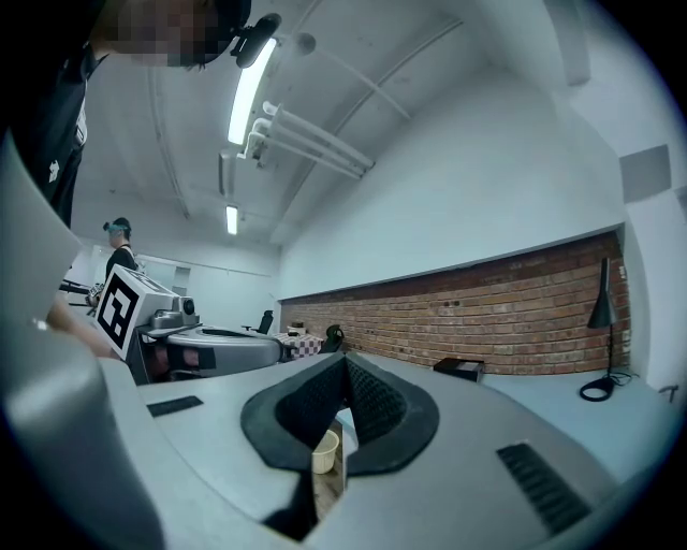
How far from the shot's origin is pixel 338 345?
1.45 meters

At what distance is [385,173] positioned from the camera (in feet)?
4.82

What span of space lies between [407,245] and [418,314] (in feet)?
1.74

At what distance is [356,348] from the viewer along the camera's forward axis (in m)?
1.65

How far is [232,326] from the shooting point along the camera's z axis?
12.053 feet

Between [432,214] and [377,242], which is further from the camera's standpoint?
[377,242]

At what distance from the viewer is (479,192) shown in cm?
75.4

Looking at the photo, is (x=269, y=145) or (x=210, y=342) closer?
(x=210, y=342)

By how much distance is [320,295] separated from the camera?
2.51 metres

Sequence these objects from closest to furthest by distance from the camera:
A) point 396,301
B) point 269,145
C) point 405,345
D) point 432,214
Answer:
point 432,214 → point 405,345 → point 396,301 → point 269,145

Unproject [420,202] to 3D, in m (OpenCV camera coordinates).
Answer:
(0.562, -0.548, 1.114)

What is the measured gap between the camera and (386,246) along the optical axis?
52.81 inches

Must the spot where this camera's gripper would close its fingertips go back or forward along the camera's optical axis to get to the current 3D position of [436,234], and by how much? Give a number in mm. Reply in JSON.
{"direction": "forward", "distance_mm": 879}

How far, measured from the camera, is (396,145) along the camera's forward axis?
4.514 feet

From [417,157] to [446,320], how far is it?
1348mm

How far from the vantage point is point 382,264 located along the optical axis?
4.441 feet

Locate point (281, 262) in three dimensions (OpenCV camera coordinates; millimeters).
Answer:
(-1872, -332, 4464)

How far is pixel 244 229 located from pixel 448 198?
4.61 metres

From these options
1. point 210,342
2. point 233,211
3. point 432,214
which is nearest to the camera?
point 210,342

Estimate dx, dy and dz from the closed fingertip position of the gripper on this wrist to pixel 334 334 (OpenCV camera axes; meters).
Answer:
(-0.119, 0.571, 1.496)

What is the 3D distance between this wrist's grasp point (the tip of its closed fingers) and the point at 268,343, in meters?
0.07

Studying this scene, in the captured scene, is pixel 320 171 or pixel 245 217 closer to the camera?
pixel 320 171

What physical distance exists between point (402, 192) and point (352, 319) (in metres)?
1.39

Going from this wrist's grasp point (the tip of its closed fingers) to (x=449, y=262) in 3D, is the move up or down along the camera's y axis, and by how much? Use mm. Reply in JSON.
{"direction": "up", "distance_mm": 124}

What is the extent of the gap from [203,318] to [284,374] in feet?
16.33

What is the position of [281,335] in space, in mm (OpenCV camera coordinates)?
(-1010, 959, 2327)

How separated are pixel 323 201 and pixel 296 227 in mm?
1314
